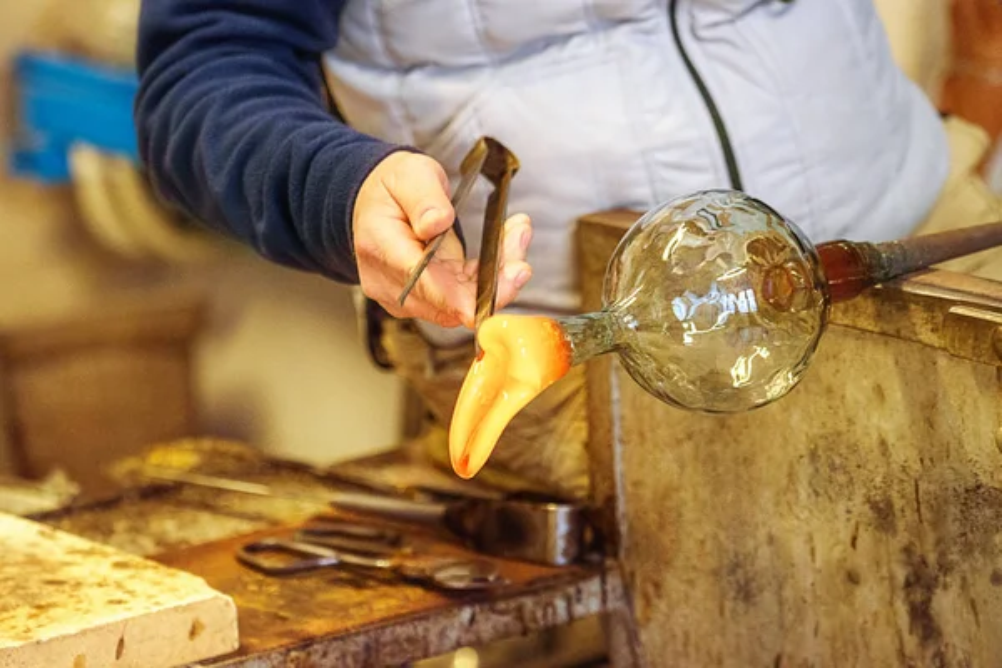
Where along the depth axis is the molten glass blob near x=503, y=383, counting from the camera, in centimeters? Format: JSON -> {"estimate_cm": 127}
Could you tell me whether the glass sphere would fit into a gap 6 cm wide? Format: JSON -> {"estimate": false}
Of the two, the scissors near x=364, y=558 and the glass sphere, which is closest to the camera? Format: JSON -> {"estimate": "glass sphere"}
